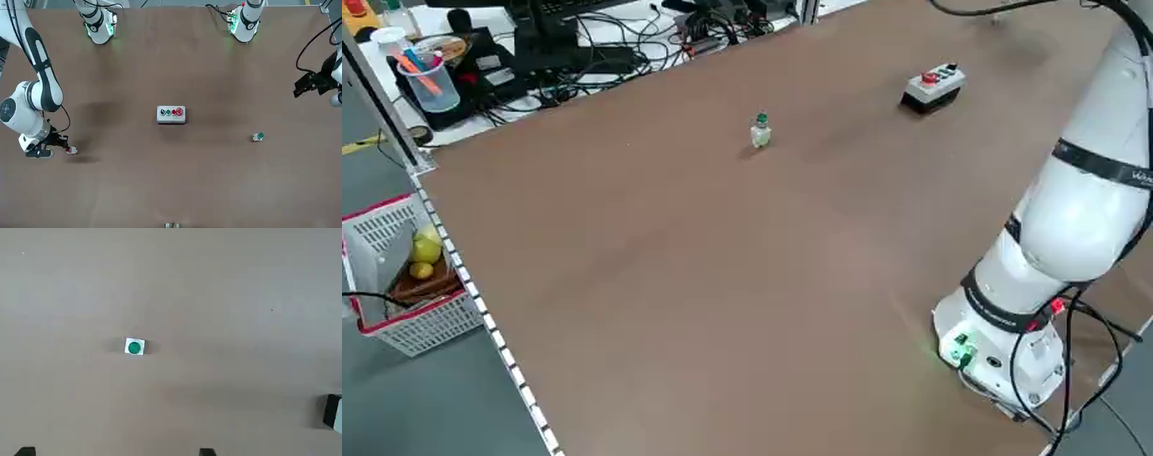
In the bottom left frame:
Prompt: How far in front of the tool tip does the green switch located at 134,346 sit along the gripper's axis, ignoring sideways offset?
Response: 15.3 inches

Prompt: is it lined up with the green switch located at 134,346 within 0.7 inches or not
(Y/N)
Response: N

